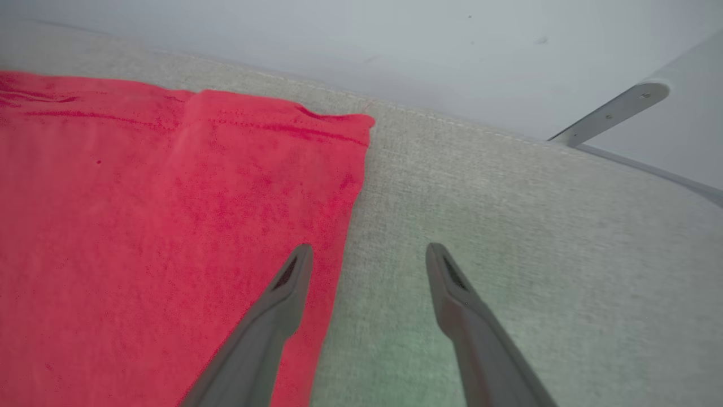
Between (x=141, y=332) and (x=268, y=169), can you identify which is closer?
(x=141, y=332)

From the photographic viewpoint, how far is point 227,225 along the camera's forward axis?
0.172m

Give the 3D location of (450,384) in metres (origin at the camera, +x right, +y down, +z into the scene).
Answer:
(0.049, 0.097, 0.147)

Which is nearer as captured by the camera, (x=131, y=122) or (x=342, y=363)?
(x=342, y=363)

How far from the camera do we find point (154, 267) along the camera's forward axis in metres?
0.160

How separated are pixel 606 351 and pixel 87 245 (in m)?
0.319

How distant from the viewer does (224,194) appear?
17.9 centimetres

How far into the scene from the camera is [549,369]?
0.155 m

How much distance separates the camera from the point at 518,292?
164 mm

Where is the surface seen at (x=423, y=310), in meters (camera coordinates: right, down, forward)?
(0.035, 0.060, 0.155)

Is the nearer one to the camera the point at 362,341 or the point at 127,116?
the point at 362,341

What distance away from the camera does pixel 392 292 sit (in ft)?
0.511

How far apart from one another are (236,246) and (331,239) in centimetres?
5.7

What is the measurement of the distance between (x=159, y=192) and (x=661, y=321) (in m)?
0.339

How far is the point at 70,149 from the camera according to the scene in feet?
0.591

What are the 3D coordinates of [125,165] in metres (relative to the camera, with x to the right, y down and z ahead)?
(-0.157, -0.025, 0.183)

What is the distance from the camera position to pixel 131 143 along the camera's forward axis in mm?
188

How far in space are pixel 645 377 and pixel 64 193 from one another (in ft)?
1.264

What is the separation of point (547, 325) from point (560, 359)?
2.0 centimetres

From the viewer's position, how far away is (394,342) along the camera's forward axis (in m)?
0.150

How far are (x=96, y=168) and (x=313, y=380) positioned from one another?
0.193 meters
